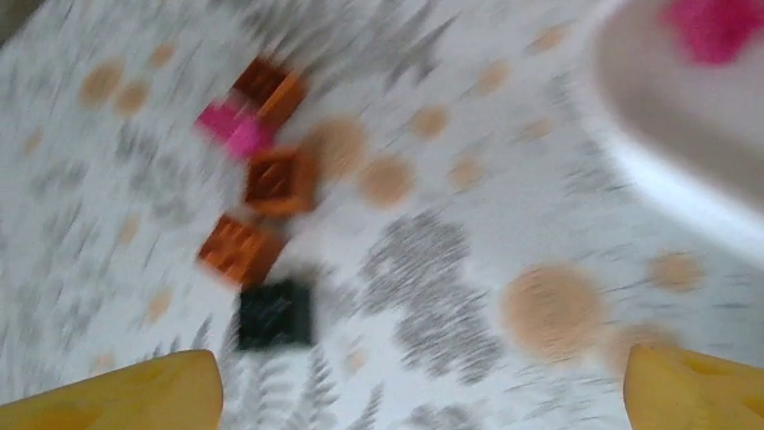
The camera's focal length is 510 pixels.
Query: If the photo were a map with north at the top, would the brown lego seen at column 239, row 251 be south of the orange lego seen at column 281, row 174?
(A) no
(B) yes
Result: B
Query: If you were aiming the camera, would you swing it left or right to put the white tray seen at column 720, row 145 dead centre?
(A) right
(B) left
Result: A
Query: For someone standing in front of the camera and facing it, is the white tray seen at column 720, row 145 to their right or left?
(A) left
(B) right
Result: A
